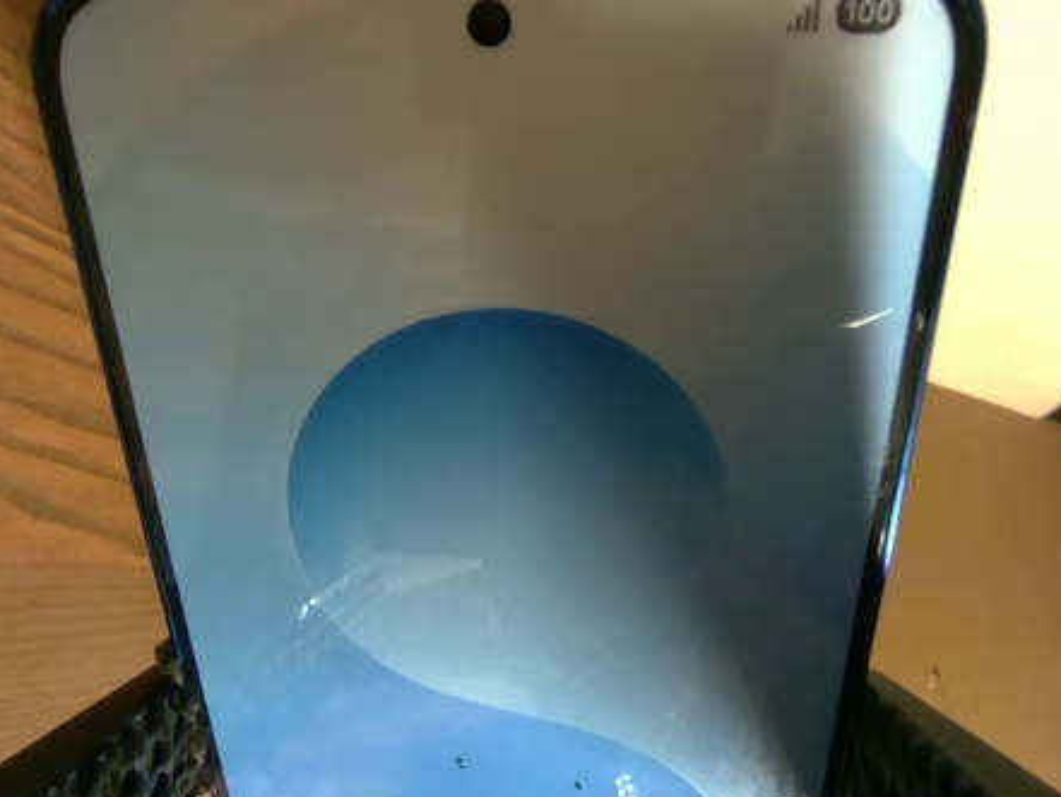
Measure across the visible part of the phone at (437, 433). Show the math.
Real size ≈ 7.5 cm
Opposite edges: (123, 433), (910, 433)
Apparent size = 910 − 123 = 787 px
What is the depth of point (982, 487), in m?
0.824
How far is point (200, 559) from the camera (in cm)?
8.2
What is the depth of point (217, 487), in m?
0.078
